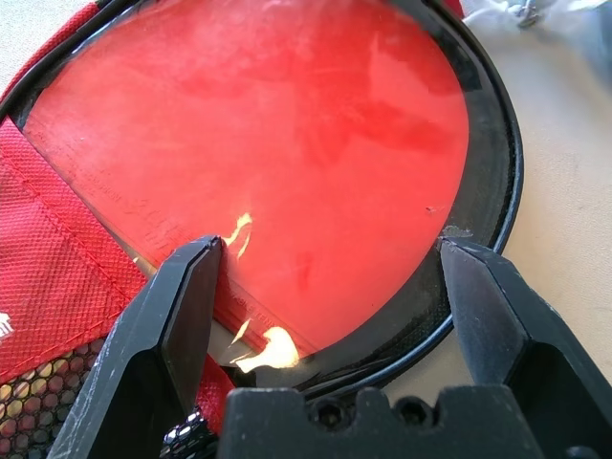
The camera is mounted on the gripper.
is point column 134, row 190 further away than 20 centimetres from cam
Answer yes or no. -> No.
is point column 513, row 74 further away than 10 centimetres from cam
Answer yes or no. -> Yes.
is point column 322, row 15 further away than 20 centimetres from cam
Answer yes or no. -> No.
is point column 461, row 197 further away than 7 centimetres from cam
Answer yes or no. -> Yes.
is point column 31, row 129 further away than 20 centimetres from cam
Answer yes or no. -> No.
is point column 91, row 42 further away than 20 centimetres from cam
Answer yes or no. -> No.
